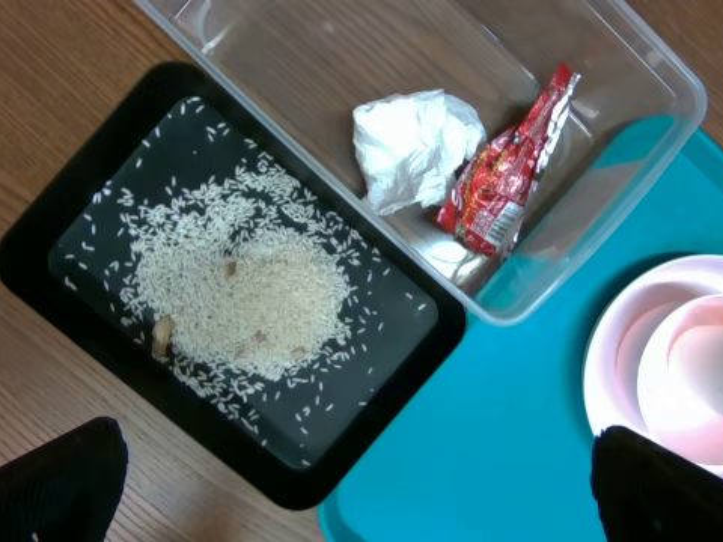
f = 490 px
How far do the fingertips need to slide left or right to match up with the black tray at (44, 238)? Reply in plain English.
Measured sideways from the fingers, the position of the black tray at (44, 238) is 8.7 inches to the left.
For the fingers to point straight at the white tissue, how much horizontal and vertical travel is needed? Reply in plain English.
Pointing the fingers straight at the white tissue calls for a shift of 1.4 inches to the right and 0.7 inches up.
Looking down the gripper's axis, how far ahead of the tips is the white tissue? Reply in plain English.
Projected onto the approach axis, the distance from the fingertips to the white tissue comes to 9.7 inches.
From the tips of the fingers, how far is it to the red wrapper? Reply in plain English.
The separation between the fingertips and the red wrapper measures 10.1 inches.
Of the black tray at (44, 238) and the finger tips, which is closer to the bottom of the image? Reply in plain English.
The finger tips are nearer the bottom of the image than the black tray at (44, 238).
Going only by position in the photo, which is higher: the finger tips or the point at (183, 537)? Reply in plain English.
In the photo, the finger tips appear higher than the point at (183, 537).
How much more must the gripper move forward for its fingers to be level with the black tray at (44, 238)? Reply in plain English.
Looking down the gripper's axis, the fingertips are behind the black tray at (44, 238) by 9.5 inches.
